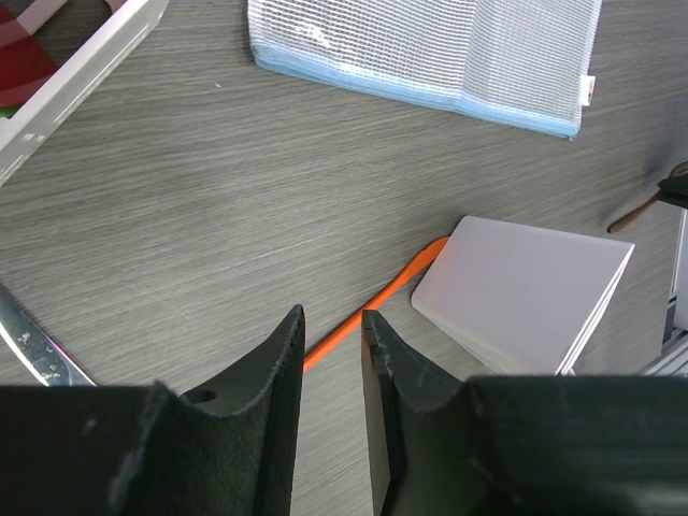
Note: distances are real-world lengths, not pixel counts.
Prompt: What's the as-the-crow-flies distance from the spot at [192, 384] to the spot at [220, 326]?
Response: 0.042 meters.

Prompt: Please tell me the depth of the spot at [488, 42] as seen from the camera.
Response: 0.322 meters.

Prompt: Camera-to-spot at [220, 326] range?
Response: 0.271 meters.

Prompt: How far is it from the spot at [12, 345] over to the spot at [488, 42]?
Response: 0.368 meters.

